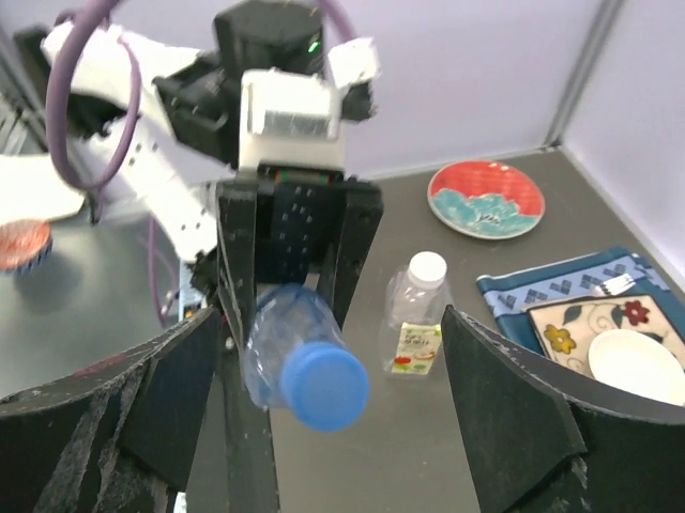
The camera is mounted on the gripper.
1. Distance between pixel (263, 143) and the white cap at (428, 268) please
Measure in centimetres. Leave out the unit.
27.7
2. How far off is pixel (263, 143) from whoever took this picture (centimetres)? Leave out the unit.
22.4
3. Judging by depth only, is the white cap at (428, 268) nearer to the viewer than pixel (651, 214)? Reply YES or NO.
YES
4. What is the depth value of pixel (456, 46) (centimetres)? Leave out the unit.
76.9
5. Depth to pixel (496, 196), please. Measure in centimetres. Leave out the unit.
83.4
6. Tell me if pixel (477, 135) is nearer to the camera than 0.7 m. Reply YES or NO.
NO
